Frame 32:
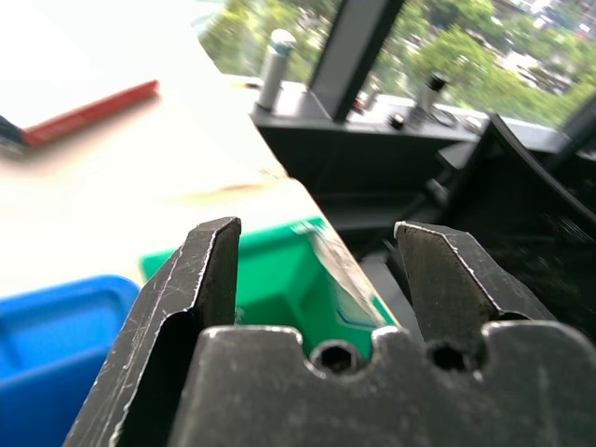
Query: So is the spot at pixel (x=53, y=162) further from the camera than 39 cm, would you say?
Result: No
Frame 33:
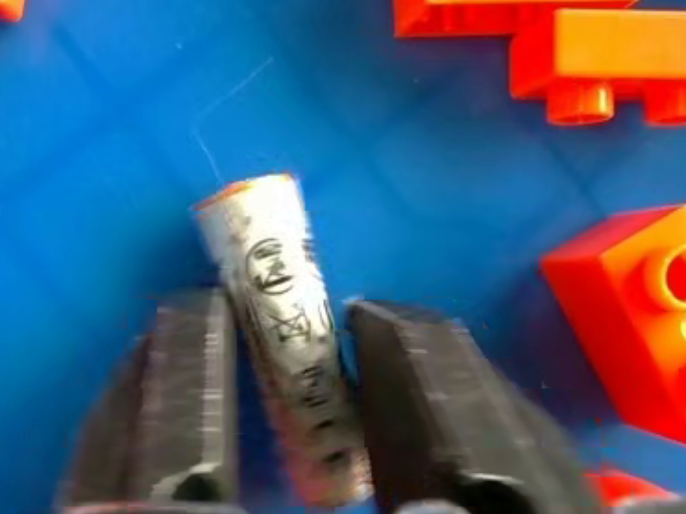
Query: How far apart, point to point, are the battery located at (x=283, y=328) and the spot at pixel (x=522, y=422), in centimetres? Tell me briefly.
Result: Around 3.6 cm, point to point.
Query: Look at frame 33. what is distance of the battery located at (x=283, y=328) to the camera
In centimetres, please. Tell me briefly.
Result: Somewhere near 9.9 cm.
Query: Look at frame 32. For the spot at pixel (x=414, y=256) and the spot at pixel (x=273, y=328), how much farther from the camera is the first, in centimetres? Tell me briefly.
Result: 3.4 cm behind.
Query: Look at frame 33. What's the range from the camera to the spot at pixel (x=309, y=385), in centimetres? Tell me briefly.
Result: It's about 10.1 cm away.
